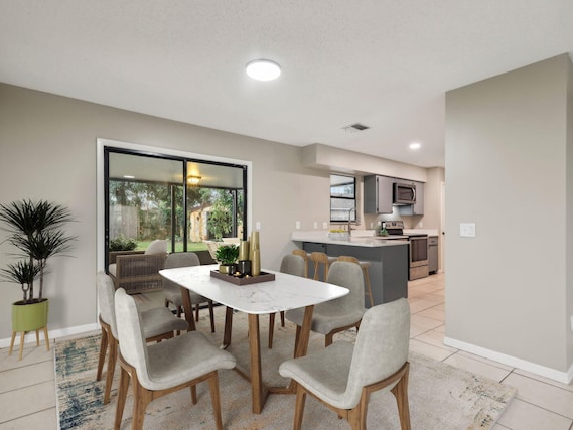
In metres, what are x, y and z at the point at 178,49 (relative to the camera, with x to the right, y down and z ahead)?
(-0.80, -1.23, 2.32)

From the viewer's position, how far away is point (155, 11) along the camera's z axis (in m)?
1.91

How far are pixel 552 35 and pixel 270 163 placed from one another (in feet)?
11.4

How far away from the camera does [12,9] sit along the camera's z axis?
188 cm

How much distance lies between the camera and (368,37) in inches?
86.1

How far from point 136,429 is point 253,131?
3.75 meters

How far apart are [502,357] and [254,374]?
2.18 meters

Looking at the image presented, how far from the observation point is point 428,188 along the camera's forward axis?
7476 millimetres

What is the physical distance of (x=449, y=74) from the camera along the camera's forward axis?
2720mm

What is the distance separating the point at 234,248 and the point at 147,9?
1.72 meters

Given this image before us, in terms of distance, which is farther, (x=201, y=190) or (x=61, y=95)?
(x=201, y=190)

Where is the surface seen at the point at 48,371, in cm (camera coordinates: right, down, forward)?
(-188, 123, 245)

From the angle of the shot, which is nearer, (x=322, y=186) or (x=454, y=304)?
(x=454, y=304)

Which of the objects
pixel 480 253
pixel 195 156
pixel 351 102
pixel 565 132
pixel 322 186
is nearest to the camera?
pixel 565 132

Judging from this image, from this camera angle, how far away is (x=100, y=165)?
3380 millimetres

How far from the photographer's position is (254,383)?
1888mm

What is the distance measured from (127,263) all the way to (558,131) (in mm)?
4270

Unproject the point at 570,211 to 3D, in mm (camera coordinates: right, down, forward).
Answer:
(2219, -24, 2512)

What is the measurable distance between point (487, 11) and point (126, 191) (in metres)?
3.72

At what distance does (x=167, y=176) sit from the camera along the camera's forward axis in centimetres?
405

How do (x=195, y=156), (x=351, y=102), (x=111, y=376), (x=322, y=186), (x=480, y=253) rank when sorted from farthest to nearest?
(x=322, y=186) > (x=195, y=156) > (x=351, y=102) > (x=480, y=253) > (x=111, y=376)

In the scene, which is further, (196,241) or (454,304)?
(196,241)

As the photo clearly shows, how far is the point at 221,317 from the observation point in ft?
12.7
